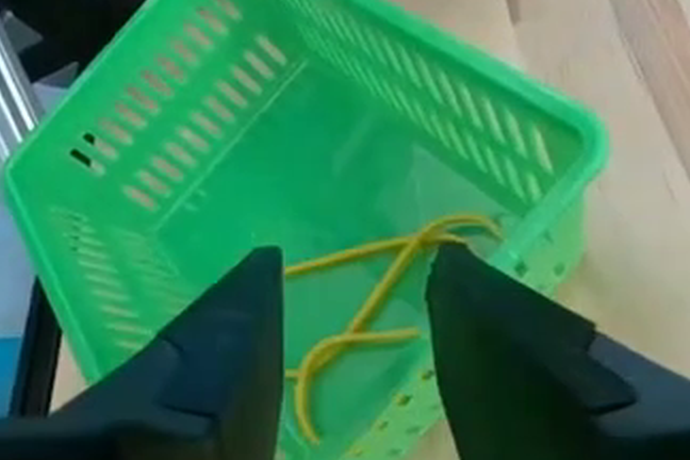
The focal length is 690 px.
[request] Along the approach axis, how far is the green basket at (307,92) ahead of the jaws? Use a full sentence.
[reply] Along the tool axis, the green basket at (307,92) sits beyond the tool tip by 5.6 inches.
[request] In the left-right direction, how far is the green basket at (307,92) from the fingers? Use a full sentence.
[reply] The horizontal offset in the image from the tool tip to the green basket at (307,92) is 0.3 inches to the left.
